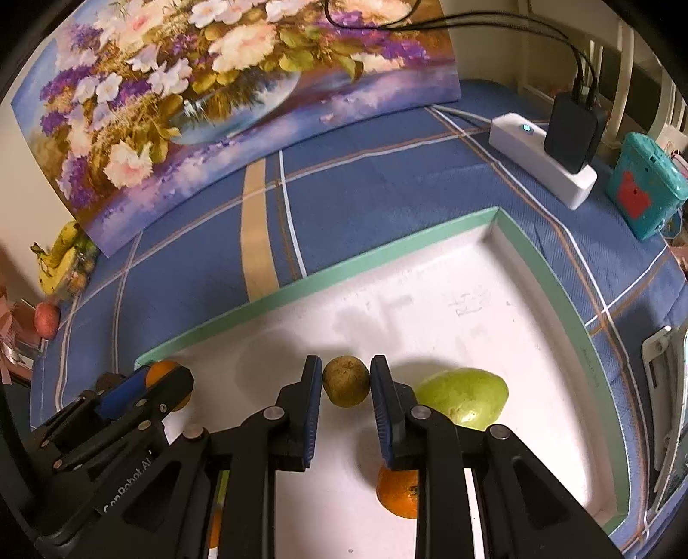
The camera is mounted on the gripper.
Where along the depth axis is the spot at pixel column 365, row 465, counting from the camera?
It's roughly 12.2cm from the lens.
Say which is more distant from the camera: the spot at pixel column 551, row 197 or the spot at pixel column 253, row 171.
The spot at pixel column 253, row 171 is the farther one.
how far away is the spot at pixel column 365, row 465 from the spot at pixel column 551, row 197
I'd say 25.4cm.
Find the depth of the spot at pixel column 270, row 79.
Somewhere near 20.8cm.
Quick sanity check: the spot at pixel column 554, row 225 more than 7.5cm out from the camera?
yes
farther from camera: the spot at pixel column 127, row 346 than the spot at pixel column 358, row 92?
no
